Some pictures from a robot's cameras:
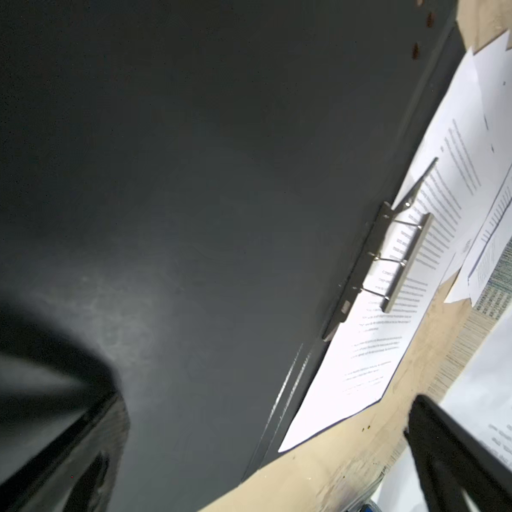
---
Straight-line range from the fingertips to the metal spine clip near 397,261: 14.0 cm.
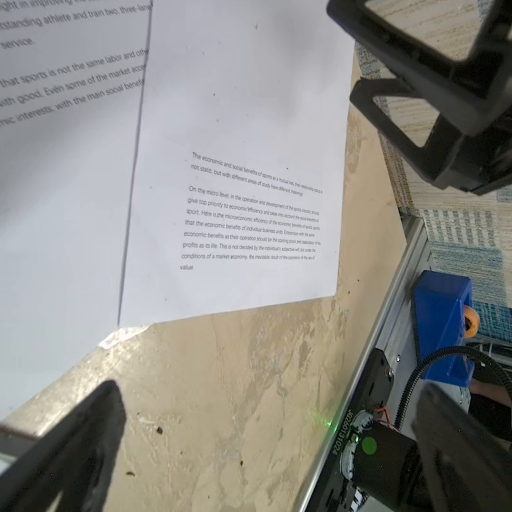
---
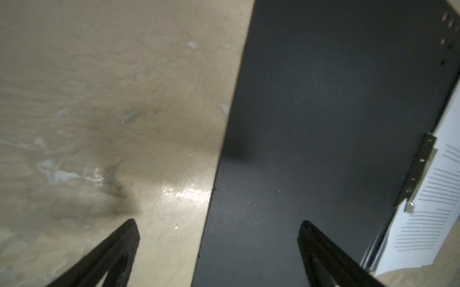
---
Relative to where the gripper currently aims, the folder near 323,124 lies 8.7 cm right and 3.7 cm up.
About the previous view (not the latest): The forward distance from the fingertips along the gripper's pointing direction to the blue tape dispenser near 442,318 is 27.1 cm.
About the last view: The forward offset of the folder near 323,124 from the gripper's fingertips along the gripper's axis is 6.4 cm.
